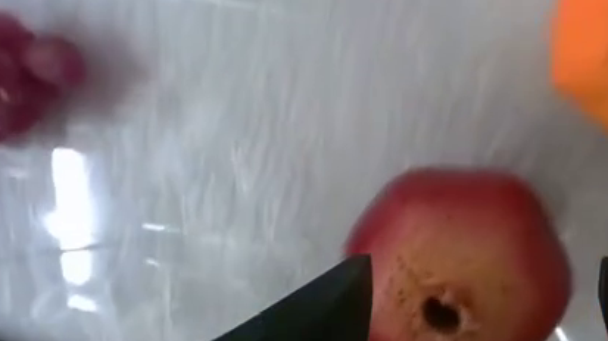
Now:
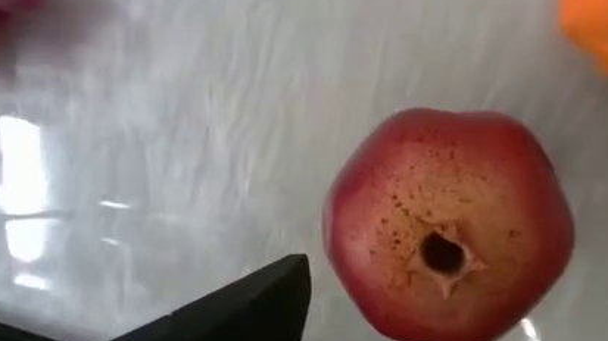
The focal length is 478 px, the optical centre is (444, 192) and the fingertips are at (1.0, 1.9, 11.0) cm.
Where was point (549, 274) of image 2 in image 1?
[547, 322]
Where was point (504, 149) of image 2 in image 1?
[499, 211]
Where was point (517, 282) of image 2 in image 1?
[515, 334]
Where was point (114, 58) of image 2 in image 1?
[149, 116]
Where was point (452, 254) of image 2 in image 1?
[449, 316]
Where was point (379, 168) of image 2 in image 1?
[385, 230]
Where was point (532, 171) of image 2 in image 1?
[526, 231]
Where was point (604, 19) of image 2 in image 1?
[587, 85]
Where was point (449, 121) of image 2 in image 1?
[448, 185]
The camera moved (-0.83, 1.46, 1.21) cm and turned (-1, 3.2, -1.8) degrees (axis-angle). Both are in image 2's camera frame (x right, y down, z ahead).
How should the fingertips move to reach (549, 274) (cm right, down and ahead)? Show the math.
Match in image 1: (547, 322)
Lens distortion: small
Without the rotation = (547, 322) rotated by (1, -3.2, 1.8) degrees = (515, 315)
Shift in y = 315 − 274 = 41 px
Pixels from centre = 315 − 192 = 123 px
Depth = (focal length × move down − pixels from centre × move ahead) / shift = (478 × 1.46 − 123 × 1.21) / 41 = (697.88 − 148.83) / 41 = 549.05 / 41 = 13.4 cm
Right of the camera = (x − centre x) × depth / focal length = (549 − 444) × 13.4 / 478 = 2.9 cm
Down from the camera = (y − centre y) × depth / focal length = (274 − 192) × 13.4 / 478 = 2.3 cm
Offset = (right, down, depth) − fingertips = (2.9, 2.3, 13.4) − (1.0, 1.9, 11.0) = (1.9, 0.4, 2.4) cm
If I closed now, would that point be between the fingertips? no
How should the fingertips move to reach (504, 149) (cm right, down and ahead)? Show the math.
Match in image 1: (499, 211)
Lens distortion: small
Without the rotation = (499, 211) rotated by (1, -3.2, 1.8) degrees = (472, 204)
Shift in y = 204 − 149 = 55 px
Pixels from centre = 204 − 192 = 12 px
Depth = (focal length × move down − pixels from centre × move ahead) / shift = (478 × 1.46 − 12 × 1.21) / 55 = (697.88 − 14.52) / 55 = 683.36 / 55 = 12.4 cm
Right of the camera = (x − centre x) × depth / focal length = (504 − 444) × 12.4 / 478 = 1.6 cm
Down from the camera = (y − centre y) × depth / focal length = (149 − 192) × 12.4 / 478 = -1.1 cm
Offset = (right, down, depth) − fingertips = (1.6, -1.1, 12.4) − (1.0, 1.9, 11.0) = (0.6, -3.0, 1.4) cm
If I closed now, would that point be between the fingertips? no
